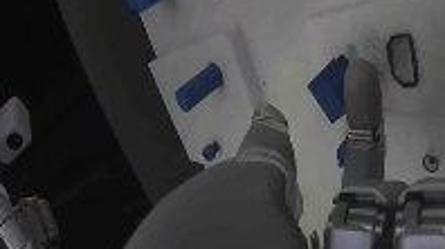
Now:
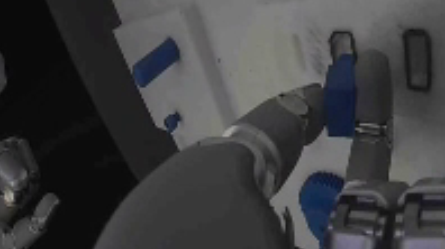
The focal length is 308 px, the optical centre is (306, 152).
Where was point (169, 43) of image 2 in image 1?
[211, 69]
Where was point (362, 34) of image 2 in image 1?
[422, 35]
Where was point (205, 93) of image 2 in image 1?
[250, 118]
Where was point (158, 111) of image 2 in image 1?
[194, 143]
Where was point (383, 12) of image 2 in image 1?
[442, 11]
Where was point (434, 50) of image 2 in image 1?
out of view
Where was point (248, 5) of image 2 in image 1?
[299, 23]
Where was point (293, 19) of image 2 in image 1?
[350, 29]
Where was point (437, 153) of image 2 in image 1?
out of view
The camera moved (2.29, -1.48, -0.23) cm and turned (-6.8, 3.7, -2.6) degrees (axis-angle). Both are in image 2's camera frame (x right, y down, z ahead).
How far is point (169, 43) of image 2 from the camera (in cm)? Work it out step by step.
In image 1: (211, 69)
Lens distortion: too large to triangulate
Depth by eye: about 22.3 cm
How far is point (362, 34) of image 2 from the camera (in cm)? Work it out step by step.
In image 1: (422, 35)
Lens distortion: too large to triangulate
Depth by eye: about 13.7 cm
